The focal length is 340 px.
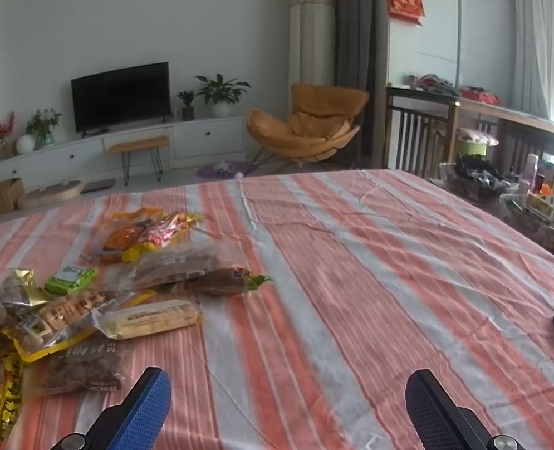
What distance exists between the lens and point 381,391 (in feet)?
0.715

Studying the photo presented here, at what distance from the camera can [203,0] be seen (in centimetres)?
249.1

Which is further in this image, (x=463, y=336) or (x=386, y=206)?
(x=386, y=206)

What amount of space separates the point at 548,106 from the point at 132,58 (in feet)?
11.630

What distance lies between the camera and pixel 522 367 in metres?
0.220

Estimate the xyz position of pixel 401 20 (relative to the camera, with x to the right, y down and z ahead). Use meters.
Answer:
(0.895, -1.574, 2.132)

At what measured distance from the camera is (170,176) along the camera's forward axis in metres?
2.612

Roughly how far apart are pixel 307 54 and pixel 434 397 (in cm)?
293.7

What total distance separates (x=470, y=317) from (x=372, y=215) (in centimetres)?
26.2

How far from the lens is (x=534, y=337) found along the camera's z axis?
0.253 meters

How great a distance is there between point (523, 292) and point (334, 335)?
9.73 inches

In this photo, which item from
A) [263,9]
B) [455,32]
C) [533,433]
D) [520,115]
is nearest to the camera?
[533,433]

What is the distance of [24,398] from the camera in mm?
189

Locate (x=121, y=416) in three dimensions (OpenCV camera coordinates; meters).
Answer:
(-0.043, 0.050, 0.075)

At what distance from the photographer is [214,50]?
2.682 m

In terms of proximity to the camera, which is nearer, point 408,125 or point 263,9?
point 408,125

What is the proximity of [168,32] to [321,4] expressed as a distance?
4.183 feet

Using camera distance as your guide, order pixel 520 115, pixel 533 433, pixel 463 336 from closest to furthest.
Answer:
pixel 533 433 < pixel 463 336 < pixel 520 115

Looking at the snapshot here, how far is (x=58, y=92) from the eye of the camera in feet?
7.962

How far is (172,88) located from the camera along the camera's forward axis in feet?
8.890

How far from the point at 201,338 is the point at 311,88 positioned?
8.361ft

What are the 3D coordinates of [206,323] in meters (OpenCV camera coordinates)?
(-0.065, 0.088, 0.297)
